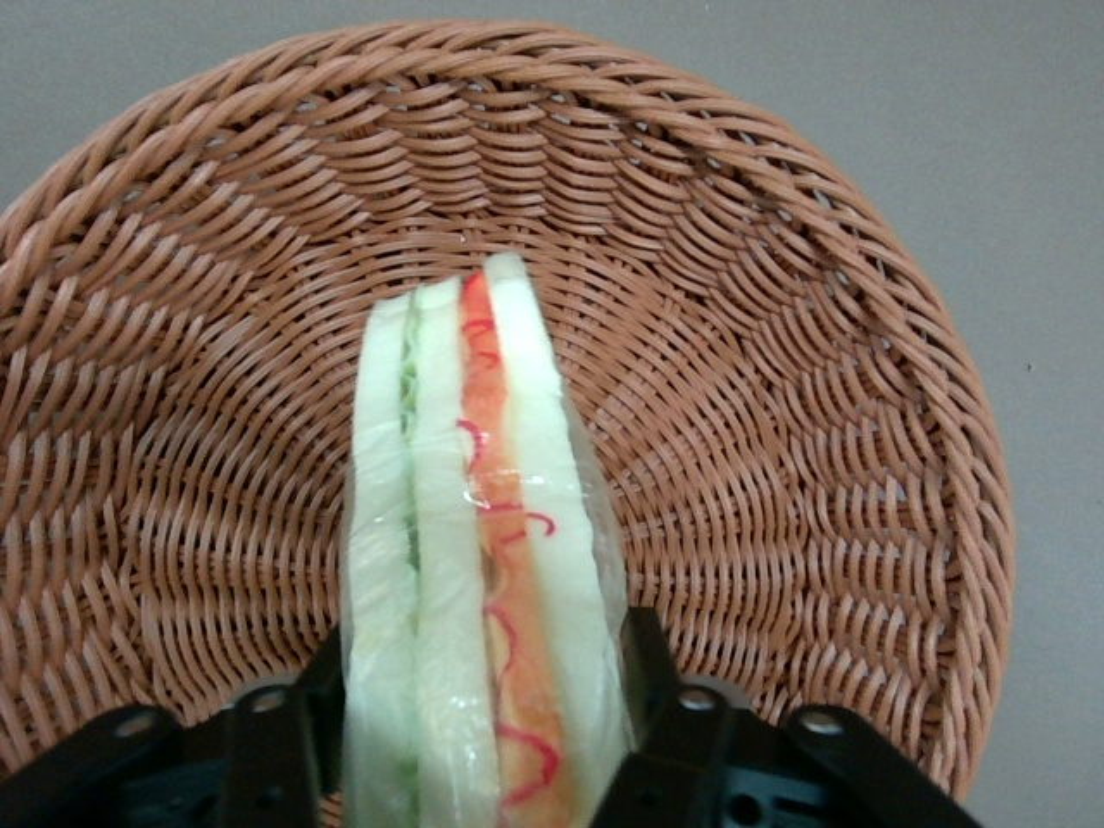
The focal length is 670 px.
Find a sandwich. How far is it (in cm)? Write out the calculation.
Position in the image: (475, 571)
Edge pixels: (342, 544), (618, 539)
Span in the image = √((618 − 342)² + (544 − 539)²) = 276 px
Actual span ≈ 5.7 cm
Depth = focal length × actual span ÷ span in the image = 670 × 5.7 ÷ 276 = 13.8 cm
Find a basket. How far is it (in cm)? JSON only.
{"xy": [777, 344], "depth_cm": 20.4}
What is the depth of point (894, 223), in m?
0.227
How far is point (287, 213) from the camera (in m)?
0.189
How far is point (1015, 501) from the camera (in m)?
0.238
